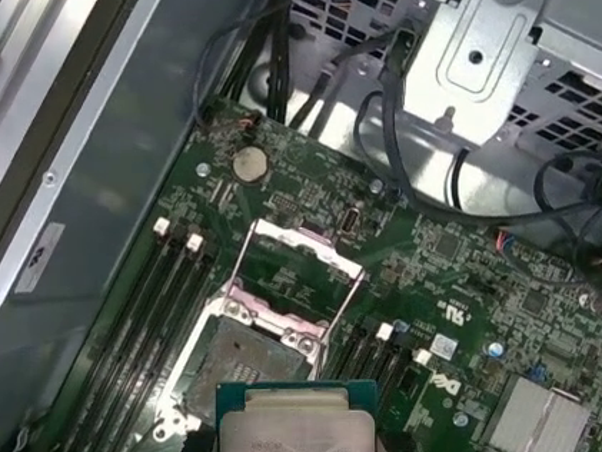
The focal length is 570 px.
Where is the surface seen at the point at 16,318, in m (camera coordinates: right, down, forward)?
(-0.113, 0.037, 0.217)

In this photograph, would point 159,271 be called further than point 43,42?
No

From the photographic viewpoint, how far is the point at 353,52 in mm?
336

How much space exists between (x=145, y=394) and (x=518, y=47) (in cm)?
26.0

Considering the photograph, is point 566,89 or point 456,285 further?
point 456,285

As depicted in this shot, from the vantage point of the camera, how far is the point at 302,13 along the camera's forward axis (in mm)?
332

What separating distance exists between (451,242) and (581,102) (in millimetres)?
98

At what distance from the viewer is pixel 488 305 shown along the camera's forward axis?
33.0cm

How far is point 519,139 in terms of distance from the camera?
0.358 metres

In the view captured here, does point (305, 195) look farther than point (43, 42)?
No

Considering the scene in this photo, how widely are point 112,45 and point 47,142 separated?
3.8cm

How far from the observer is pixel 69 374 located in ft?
1.039

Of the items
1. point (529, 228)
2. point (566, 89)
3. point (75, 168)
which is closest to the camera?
point (75, 168)

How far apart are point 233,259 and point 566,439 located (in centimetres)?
20.8

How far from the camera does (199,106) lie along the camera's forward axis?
0.323m

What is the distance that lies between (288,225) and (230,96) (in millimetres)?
88

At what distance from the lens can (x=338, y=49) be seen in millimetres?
355

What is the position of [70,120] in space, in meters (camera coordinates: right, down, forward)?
(-0.074, -0.034, 0.179)

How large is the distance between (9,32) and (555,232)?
1.195 ft

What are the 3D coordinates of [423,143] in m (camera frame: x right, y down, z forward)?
(0.074, -0.050, 0.351)

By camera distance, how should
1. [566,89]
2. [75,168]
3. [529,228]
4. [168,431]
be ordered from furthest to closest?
[529,228] → [168,431] → [566,89] → [75,168]

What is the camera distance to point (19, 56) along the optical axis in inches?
13.96

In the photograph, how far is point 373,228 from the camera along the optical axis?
0.329 metres
